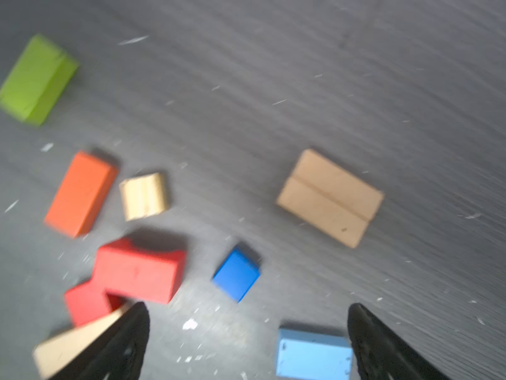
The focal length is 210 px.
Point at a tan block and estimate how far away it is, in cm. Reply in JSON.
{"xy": [60, 349], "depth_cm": 17.1}
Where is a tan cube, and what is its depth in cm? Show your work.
Location: (143, 190)
Opposite edges: (122, 200), (164, 192)
Size in pixels = sqrt((164 - 122)^2 + (200 - 192)^2) = 43 px
True size ≈ 3.4 cm
Distance = focal length * true size / size in pixels = 210 * 3.4 / 43 = 16.6 cm
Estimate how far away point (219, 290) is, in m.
0.19
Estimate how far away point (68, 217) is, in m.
0.17
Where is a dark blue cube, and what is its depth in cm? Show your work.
Location: (237, 273)
Opposite edges: (224, 291), (248, 259)
Size in pixels = sqrt((248 - 224)^2 + (291 - 259)^2) = 40 px
True size ≈ 3.0 cm
Distance = focal length * true size / size in pixels = 210 * 3.0 / 40 = 15.8 cm
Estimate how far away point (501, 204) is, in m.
0.19
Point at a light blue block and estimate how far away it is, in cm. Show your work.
Location: (313, 357)
Opposite edges: (277, 352), (351, 362)
Size in pixels = sqrt((351 - 277)^2 + (362 - 352)^2) = 75 px
True size ≈ 6.1 cm
Distance = focal length * true size / size in pixels = 210 * 6.1 / 75 = 17.1 cm
